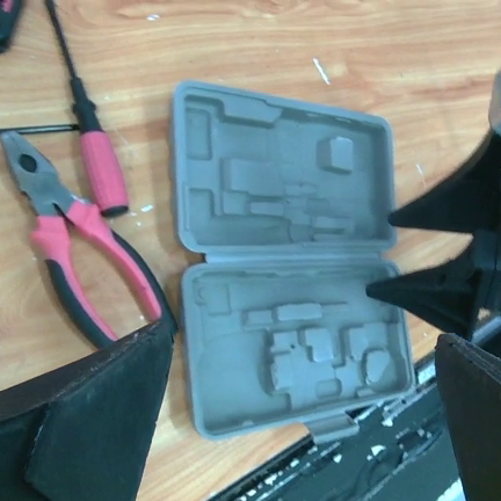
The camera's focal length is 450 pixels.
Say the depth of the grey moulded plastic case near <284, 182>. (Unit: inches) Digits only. 14.9
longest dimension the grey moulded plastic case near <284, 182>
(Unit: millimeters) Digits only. 258
